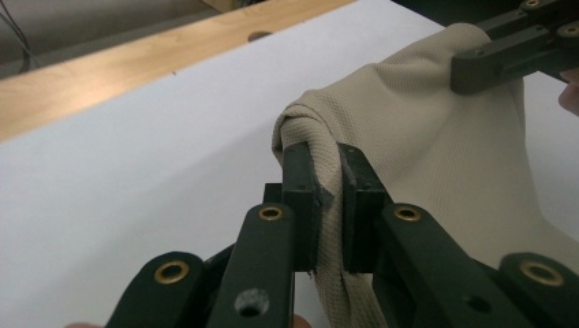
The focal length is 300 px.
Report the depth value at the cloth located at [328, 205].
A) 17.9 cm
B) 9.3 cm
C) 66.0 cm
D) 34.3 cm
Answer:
B)
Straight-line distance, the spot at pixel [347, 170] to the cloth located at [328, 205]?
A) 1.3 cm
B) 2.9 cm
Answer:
A)
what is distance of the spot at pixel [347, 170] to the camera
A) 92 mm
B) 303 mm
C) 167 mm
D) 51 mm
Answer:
A)
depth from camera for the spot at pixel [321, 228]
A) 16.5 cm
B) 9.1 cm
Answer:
B)
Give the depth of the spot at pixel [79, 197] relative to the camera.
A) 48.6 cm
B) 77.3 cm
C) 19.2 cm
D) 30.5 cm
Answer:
C)
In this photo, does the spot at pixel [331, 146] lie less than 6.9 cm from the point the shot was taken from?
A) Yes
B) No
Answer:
B)
